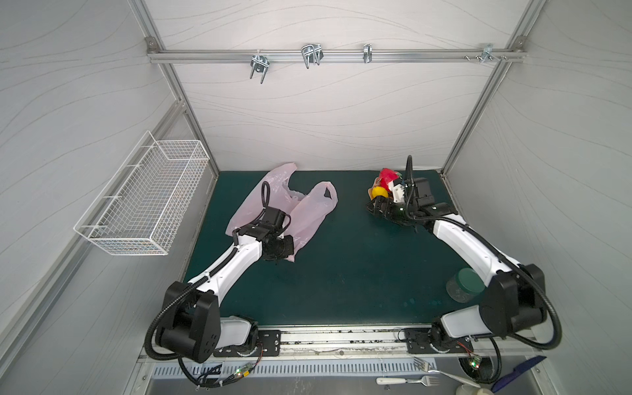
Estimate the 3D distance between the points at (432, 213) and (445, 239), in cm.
7.0
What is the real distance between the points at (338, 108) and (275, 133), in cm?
31.1
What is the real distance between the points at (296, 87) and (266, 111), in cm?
17.0
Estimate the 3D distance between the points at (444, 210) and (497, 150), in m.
0.528
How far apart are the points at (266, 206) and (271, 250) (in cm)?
13.3
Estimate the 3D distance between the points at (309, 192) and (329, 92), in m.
0.415
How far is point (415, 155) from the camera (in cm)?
121.3
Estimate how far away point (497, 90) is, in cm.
92.7
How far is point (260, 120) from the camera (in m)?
1.059
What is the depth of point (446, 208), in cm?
61.8
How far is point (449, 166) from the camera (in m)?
1.232
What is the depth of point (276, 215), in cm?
70.1
